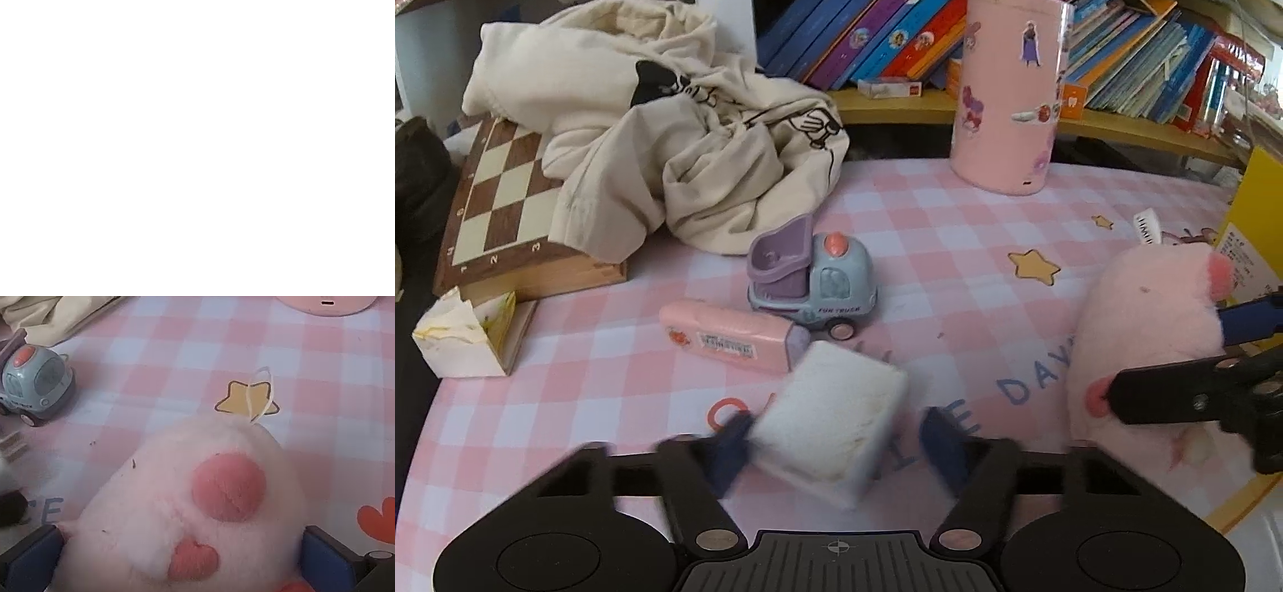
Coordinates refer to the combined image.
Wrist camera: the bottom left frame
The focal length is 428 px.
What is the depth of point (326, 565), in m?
0.101
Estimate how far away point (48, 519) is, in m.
0.215
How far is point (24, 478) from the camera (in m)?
0.235
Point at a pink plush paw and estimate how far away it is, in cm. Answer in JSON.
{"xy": [192, 507], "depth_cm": 10.9}
